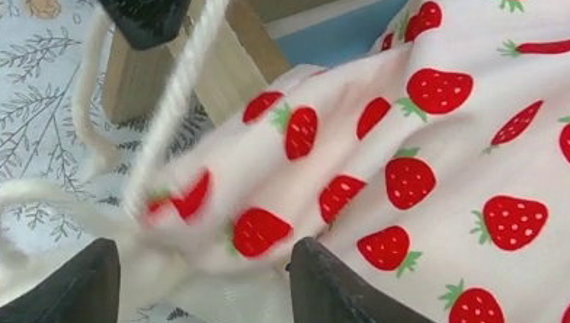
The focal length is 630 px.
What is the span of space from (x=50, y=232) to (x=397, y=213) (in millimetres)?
174

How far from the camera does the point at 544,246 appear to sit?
0.625 ft

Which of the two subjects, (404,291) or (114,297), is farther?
(404,291)

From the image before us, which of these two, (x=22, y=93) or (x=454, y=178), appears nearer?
(x=454, y=178)

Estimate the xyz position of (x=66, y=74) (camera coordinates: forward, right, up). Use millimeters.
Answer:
(329, -119, 47)

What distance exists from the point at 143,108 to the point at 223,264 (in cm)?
16.5

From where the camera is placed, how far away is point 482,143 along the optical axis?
187 millimetres

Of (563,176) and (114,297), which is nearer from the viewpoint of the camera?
(114,297)

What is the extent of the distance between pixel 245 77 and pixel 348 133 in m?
0.06

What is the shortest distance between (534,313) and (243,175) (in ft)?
0.31

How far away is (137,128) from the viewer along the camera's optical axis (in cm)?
33.1

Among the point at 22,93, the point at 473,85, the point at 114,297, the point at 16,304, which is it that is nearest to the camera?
the point at 16,304

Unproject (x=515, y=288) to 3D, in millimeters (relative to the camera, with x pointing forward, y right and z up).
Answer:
(192, 67, -37)

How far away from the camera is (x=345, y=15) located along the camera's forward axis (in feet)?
0.89

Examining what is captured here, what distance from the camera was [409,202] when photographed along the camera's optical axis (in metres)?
0.20

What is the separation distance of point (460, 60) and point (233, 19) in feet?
0.27

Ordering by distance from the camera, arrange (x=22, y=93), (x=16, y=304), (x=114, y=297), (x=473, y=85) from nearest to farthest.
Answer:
(x=16, y=304)
(x=114, y=297)
(x=473, y=85)
(x=22, y=93)

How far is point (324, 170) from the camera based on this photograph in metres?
0.18

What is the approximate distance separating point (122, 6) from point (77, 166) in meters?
0.19

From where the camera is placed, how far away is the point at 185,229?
17.2 centimetres

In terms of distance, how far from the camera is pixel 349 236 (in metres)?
0.20

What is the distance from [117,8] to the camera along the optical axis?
139 mm

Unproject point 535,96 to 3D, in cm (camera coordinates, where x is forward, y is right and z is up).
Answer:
(18.4, 6.9, 1.8)
